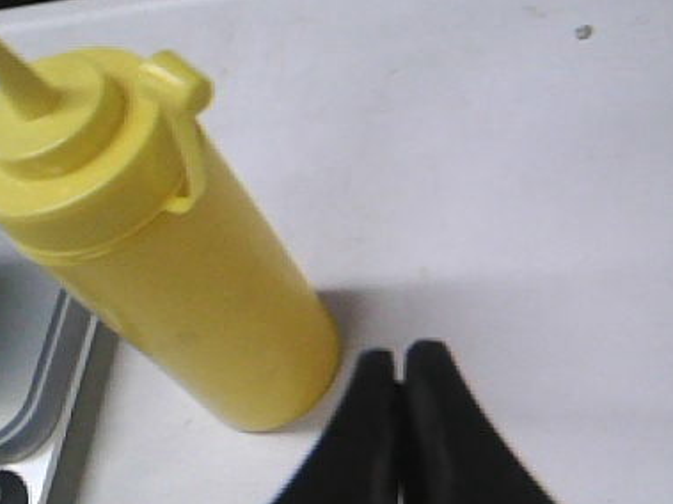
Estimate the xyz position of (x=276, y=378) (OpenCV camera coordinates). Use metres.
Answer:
(-0.022, 0.046, 0.327)

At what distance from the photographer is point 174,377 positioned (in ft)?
1.039

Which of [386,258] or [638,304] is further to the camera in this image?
[386,258]

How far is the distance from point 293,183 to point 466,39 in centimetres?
11.6

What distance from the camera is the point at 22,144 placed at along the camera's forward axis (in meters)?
0.225

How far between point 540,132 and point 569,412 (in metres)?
0.133

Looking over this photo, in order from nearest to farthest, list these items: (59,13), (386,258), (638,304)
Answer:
1. (638,304)
2. (386,258)
3. (59,13)

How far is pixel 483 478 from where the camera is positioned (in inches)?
3.23

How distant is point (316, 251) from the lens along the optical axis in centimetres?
39.6

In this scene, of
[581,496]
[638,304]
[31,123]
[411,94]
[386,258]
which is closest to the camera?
[31,123]

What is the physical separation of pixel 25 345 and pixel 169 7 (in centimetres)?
23.5

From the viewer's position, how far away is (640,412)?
1.042 feet

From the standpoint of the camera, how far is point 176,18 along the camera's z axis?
0.508m

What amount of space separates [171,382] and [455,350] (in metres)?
0.120

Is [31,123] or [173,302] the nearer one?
[31,123]

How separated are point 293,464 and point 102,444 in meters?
0.084

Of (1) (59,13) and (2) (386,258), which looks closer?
(2) (386,258)

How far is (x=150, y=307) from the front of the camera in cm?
26.5

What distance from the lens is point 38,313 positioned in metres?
0.374

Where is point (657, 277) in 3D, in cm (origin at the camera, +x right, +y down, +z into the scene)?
(12.7, 1.0, 34.2)

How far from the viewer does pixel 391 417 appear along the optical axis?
0.094 meters

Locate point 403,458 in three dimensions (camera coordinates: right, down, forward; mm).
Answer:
(7, 21, 90)

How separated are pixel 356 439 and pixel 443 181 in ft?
1.030
